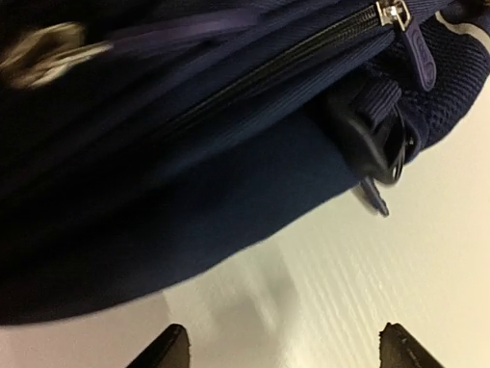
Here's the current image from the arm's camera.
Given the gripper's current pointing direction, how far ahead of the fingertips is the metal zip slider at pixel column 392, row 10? 0.066 m
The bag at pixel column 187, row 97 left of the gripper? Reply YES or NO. YES
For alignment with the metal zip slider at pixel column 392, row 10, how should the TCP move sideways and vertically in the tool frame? right: 0.039 m; up: 0.096 m
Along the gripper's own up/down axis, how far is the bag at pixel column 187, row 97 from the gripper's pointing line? up: 0.065 m
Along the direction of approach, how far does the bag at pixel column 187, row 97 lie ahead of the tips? 0.041 m
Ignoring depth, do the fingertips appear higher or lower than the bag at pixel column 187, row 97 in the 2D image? lower
